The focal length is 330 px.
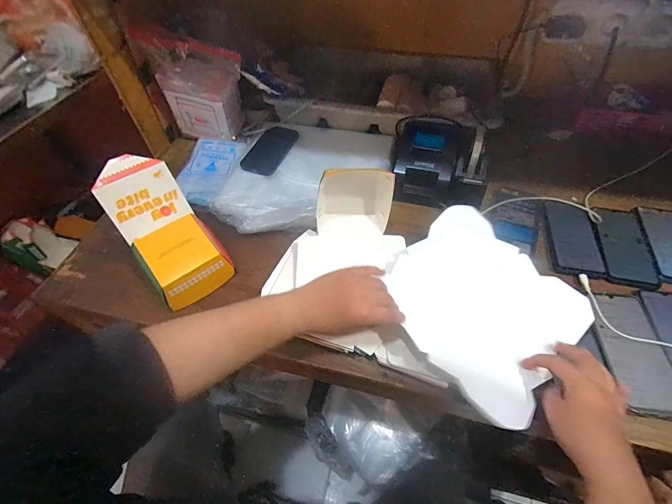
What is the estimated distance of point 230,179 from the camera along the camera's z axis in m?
0.614

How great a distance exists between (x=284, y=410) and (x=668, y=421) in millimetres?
913

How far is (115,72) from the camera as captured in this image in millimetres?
551

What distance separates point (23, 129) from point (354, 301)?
2.997 feet

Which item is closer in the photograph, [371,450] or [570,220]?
[570,220]

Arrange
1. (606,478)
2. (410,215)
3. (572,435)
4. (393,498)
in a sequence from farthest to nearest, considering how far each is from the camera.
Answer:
(393,498) > (410,215) > (572,435) > (606,478)

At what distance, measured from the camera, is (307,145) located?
0.670 meters

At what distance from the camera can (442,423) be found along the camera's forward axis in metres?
0.772

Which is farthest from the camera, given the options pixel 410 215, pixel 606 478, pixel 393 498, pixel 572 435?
pixel 393 498

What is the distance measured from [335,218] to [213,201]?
22.9cm

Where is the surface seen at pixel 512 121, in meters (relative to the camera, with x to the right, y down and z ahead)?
(0.405, -0.299, 0.747)

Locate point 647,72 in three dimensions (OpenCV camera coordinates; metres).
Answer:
(0.594, -0.342, 0.621)

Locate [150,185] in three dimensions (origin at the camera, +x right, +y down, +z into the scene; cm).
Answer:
(-28.0, -10.0, 49.2)

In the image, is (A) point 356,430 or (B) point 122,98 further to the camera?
(A) point 356,430

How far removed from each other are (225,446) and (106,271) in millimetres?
694

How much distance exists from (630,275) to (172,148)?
2.881ft

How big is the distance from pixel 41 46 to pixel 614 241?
1307 millimetres

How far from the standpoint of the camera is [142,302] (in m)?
0.588

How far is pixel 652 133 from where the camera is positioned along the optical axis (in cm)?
64.9

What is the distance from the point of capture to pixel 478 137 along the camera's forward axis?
57.9 cm

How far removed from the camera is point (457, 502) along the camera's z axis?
730mm

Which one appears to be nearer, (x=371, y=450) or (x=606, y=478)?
(x=606, y=478)

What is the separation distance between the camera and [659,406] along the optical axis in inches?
15.20
